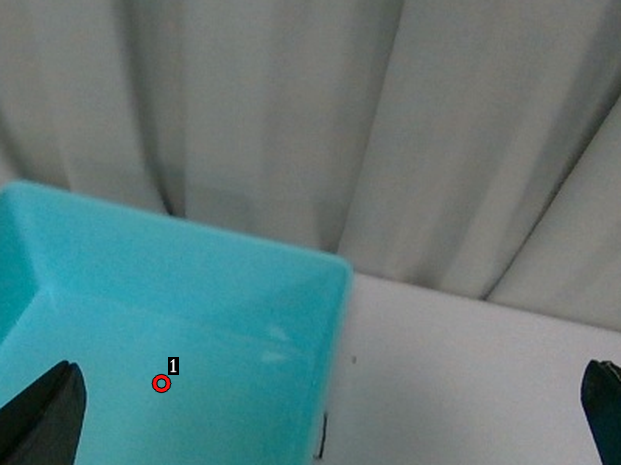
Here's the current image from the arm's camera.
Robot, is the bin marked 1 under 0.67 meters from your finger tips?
Yes.
